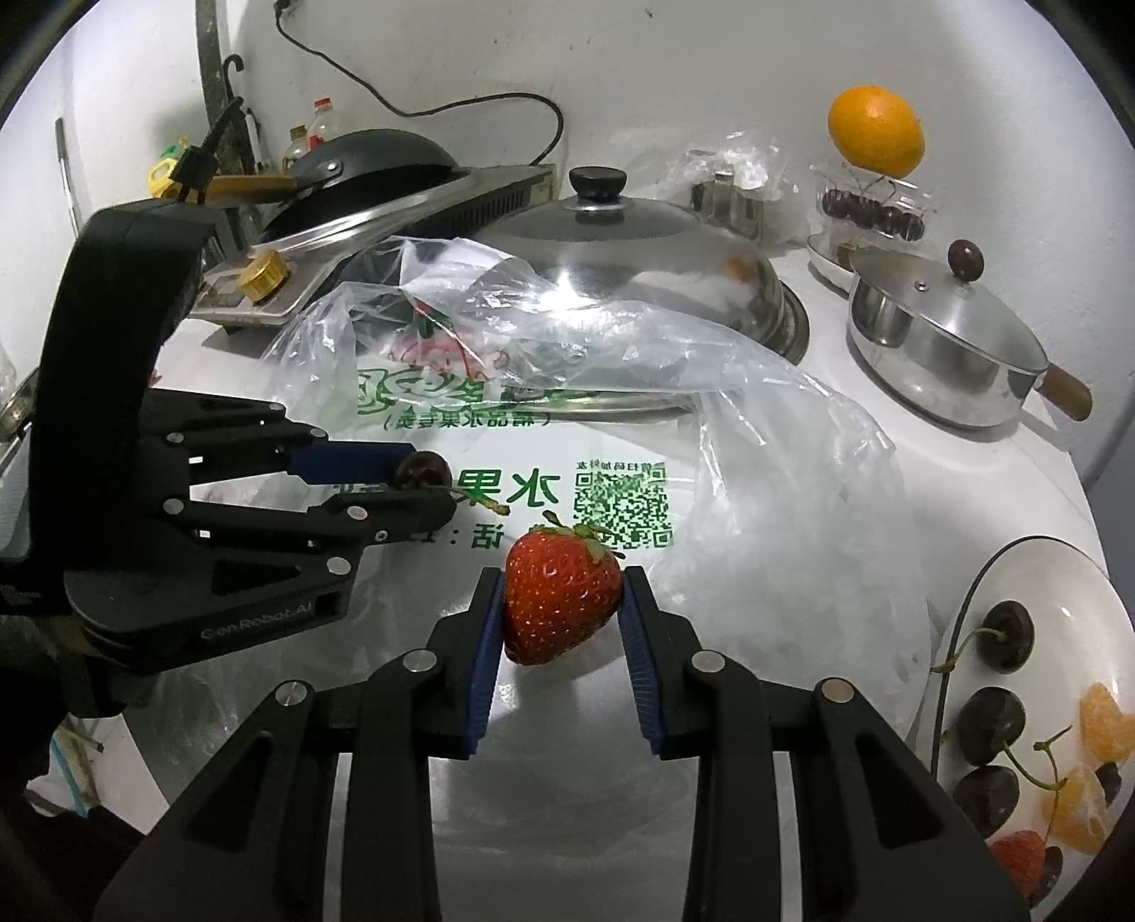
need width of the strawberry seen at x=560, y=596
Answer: ~30 millimeters.
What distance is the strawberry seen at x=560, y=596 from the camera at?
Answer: ~104 millimeters.
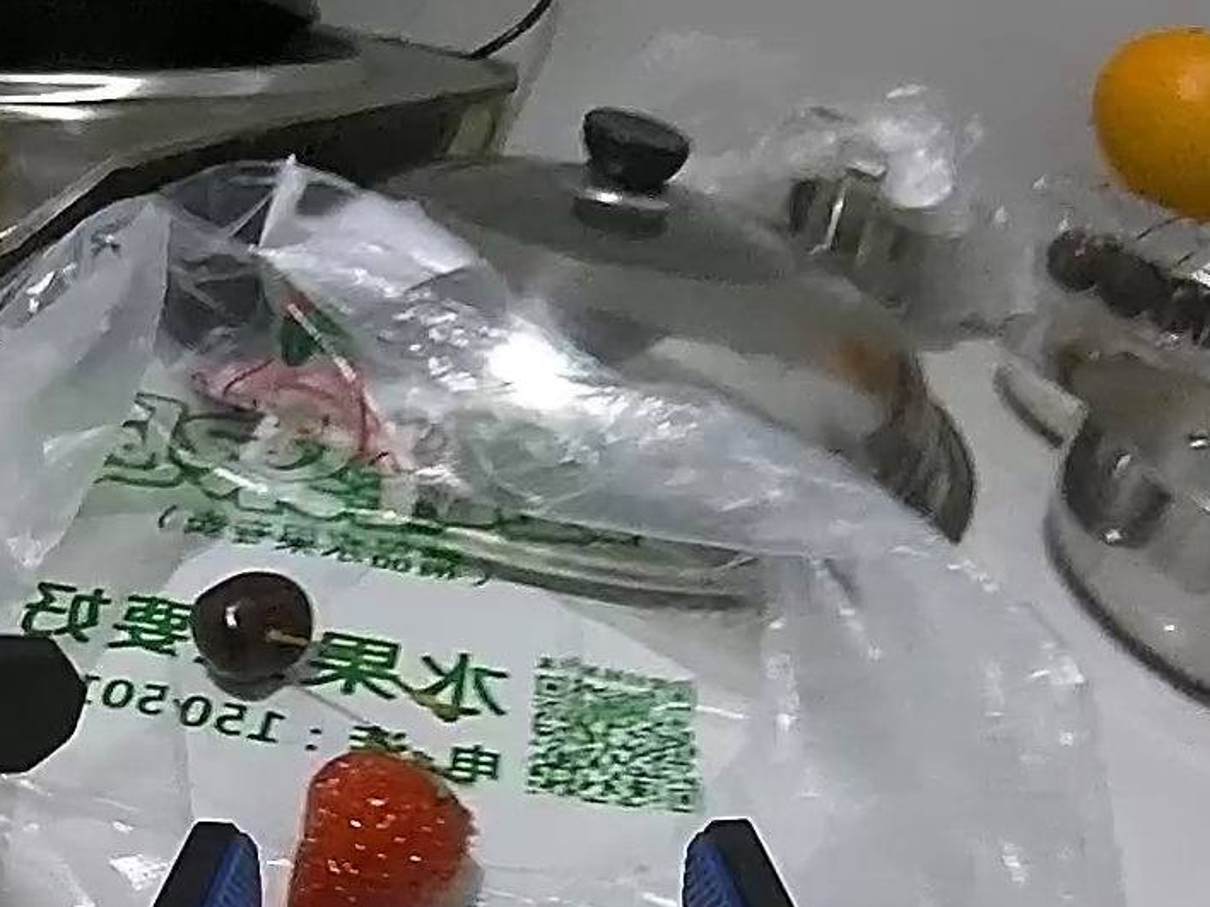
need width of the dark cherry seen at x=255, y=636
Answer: ~28 millimeters.
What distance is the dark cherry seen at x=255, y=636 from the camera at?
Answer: ~237 millimeters.
